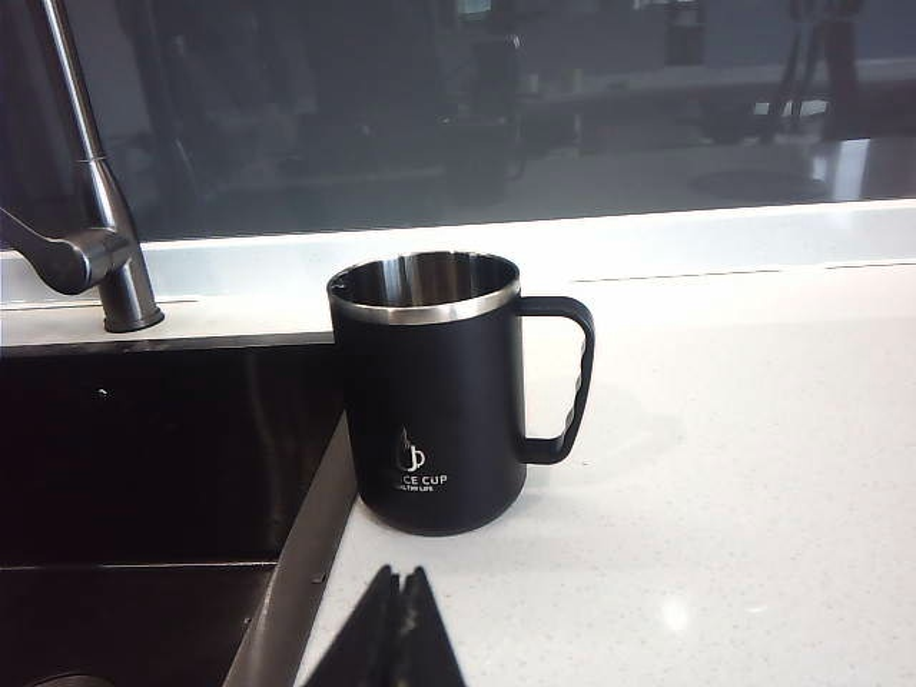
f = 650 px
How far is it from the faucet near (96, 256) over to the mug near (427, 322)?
approx. 379mm
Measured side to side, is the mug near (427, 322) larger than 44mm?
yes
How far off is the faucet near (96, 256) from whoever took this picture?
approx. 505mm
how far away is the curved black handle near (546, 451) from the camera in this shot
approx. 298mm
